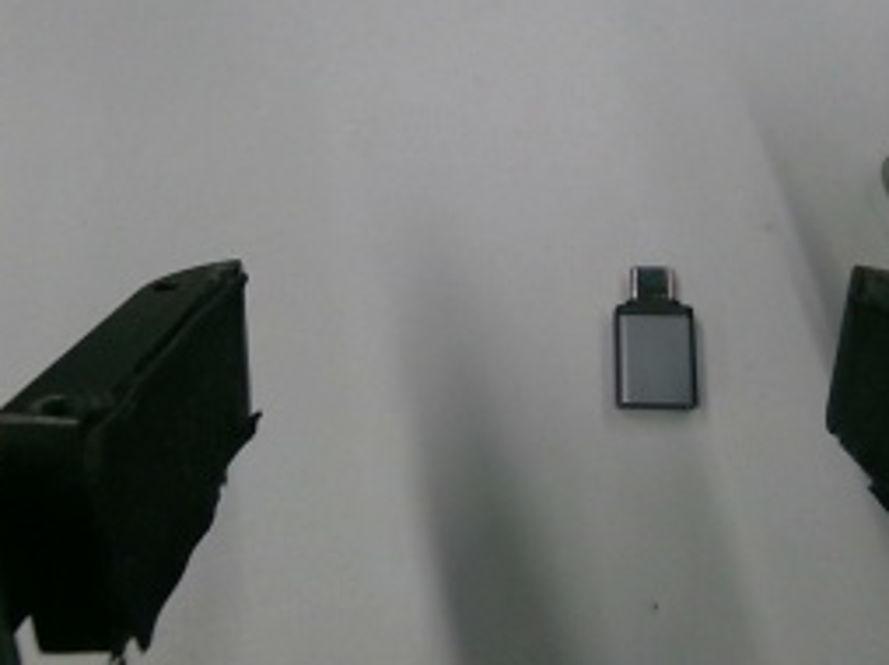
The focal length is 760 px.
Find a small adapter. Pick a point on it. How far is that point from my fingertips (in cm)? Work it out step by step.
Where the fingertips would meet: at (524, 289), depth ≈ 11.2 cm
Small adapter: at (652, 316), depth ≈ 13.9 cm
Forward = object depth - fingertip depth = 13.9 - 11.2 = 2.7 cm
Right of the fingertips ≈ 2.6 cm
Down from the fingertips ≈ 0.7 cm
Distance = sqrt(forward^2 + right^2 + down^2) = sqrt(2.7^2 + 2.6^2 + 0.7^2) = 3.8 cm
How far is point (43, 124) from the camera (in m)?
0.18
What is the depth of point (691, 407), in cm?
13.7
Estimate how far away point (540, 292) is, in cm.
15.0
